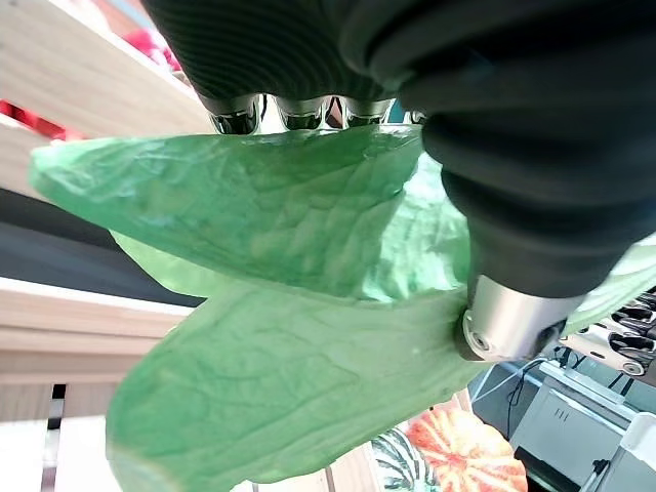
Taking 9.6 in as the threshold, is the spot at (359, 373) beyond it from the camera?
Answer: no
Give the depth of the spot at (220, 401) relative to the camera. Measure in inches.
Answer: around 4.4 in
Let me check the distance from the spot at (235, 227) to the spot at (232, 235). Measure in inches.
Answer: around 0.1 in
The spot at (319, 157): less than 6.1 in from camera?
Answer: yes
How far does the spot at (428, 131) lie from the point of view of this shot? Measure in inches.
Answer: around 2.6 in
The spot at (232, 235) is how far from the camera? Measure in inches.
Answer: around 3.9 in
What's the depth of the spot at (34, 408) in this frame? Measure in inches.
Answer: around 11.8 in
